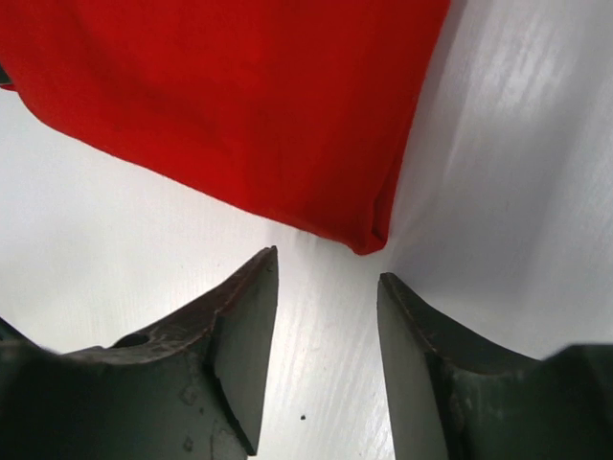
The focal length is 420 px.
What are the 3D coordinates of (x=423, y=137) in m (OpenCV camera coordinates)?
(0.036, -0.028, 0.124)

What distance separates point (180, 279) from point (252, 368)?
0.426 ft

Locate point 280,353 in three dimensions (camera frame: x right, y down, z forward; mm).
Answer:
(-12, 58, 196)

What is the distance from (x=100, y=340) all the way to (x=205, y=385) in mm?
269

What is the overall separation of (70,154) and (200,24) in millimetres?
132

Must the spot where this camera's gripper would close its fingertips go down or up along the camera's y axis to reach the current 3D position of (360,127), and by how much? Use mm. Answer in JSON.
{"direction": "up", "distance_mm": 48}

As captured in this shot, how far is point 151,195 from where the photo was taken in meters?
0.206

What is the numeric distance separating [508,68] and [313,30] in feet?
0.181

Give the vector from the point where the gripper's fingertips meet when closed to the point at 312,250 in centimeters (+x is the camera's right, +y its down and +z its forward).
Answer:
(-0.3, -0.9, 1.4)

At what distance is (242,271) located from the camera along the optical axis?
0.131 meters

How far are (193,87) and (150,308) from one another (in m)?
0.143

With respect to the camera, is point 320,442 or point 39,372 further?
point 320,442

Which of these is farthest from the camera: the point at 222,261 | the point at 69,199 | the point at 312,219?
the point at 69,199

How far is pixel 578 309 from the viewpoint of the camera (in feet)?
0.384

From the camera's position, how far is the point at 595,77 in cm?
9.7

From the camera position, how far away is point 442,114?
0.119 m

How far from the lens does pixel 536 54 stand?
102mm

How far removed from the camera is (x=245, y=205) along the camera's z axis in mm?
163

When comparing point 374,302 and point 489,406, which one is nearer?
point 489,406

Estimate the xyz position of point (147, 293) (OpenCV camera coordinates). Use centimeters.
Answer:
(-9.0, 3.6, 24.0)

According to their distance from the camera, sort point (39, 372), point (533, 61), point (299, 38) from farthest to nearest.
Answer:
point (299, 38) > point (533, 61) > point (39, 372)

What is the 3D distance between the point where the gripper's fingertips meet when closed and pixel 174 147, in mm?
79

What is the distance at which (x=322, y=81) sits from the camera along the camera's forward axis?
4.91 inches

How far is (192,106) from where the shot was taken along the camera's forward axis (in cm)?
15.5

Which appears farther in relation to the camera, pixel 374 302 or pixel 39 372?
pixel 374 302

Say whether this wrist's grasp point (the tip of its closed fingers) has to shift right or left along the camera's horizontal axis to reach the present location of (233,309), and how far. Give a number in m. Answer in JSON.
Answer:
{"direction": "left", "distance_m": 0.024}

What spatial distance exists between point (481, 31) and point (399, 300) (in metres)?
0.075
